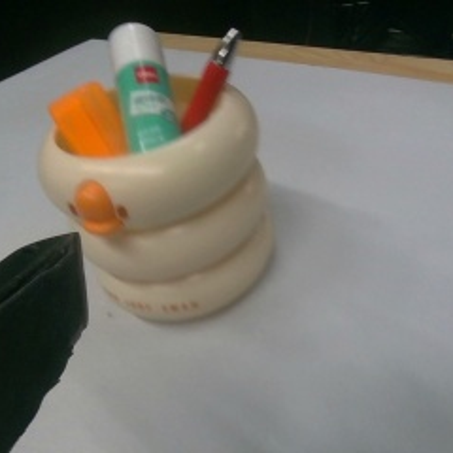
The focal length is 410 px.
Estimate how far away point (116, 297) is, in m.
0.208
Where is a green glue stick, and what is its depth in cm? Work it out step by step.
Position in the image: (136, 51)
Edges: (118, 91), (169, 79)
Apparent size = sqrt((169 - 118)^2 + (91 - 79)^2) = 52 px
Real size ≈ 2.4 cm
Depth = focal length * real size / apparent size = 410 * 2.4 / 52 = 18.9 cm
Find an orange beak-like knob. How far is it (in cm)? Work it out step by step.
Position in the image: (95, 208)
Edges: (82, 183), (107, 233)
Apparent size = sqrt((107 - 82)^2 + (233 - 183)^2) = 56 px
Real size ≈ 2.1 cm
Depth = focal length * real size / apparent size = 410 * 2.1 / 56 = 15.4 cm
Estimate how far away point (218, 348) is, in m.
0.202
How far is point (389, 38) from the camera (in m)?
1.991
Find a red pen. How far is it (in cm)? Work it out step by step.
Position in the image: (218, 70)
Edges: (192, 126), (235, 30)
Apparent size = sqrt((235 - 192)^2 + (126 - 30)^2) = 105 px
Real size ≈ 4.5 cm
Depth = focal length * real size / apparent size = 410 * 4.5 / 105 = 17.6 cm
